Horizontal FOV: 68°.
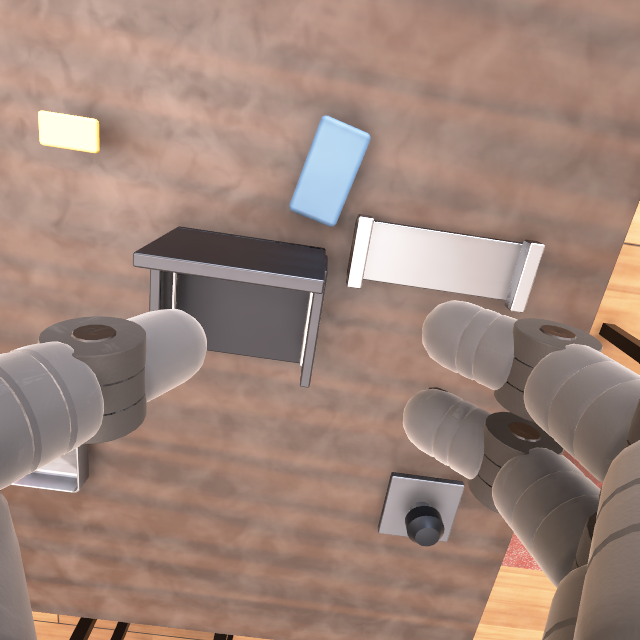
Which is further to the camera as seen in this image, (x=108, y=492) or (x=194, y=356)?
(x=108, y=492)

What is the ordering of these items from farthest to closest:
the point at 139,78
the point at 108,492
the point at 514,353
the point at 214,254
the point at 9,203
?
1. the point at 108,492
2. the point at 9,203
3. the point at 139,78
4. the point at 214,254
5. the point at 514,353

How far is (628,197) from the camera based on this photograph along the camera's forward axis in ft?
1.507

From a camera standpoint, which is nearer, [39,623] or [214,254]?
[214,254]

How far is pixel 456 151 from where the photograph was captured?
44.7 cm

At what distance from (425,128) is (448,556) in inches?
20.78

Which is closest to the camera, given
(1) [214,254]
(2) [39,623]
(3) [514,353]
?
(3) [514,353]

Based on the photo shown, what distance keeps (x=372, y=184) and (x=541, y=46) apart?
18.5 cm

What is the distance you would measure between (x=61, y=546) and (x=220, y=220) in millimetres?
494

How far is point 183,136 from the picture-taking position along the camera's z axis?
446 millimetres

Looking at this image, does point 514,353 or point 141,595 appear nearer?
point 514,353

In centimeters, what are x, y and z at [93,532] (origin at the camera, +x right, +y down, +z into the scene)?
(-29.6, 27.8, 62.0)

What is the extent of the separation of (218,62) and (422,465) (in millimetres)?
483

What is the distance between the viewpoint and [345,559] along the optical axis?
63.0cm

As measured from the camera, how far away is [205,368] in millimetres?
532

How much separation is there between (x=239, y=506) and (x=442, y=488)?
0.254m

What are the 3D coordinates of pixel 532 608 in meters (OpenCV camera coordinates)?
(0.769, 1.044, 1.717)

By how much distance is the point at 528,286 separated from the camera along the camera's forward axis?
1.521ft

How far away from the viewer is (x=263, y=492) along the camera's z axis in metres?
0.592

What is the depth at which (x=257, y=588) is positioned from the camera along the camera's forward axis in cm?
65.1

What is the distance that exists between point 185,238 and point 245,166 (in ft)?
0.303

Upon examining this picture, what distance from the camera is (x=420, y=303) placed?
501mm

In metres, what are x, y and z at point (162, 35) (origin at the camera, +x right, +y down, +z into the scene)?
(-0.138, -0.250, 0.417)
